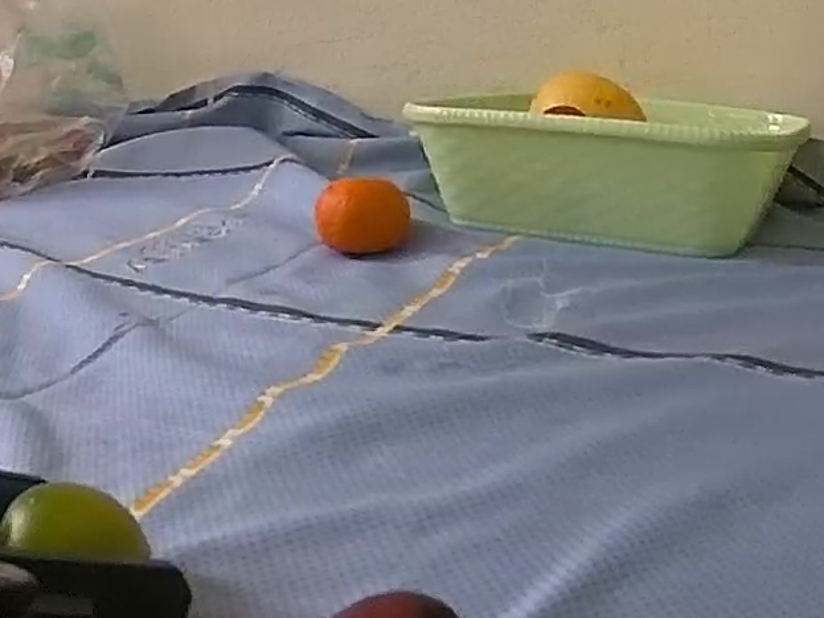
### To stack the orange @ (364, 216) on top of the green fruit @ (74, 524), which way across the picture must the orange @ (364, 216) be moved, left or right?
left

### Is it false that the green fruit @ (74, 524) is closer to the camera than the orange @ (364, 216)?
no

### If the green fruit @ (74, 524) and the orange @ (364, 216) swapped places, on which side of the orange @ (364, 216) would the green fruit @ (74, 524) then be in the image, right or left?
right

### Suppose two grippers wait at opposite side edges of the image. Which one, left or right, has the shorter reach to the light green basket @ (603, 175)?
right

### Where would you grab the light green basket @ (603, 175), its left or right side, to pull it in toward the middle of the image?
left

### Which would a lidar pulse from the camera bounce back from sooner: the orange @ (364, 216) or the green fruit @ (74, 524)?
the green fruit

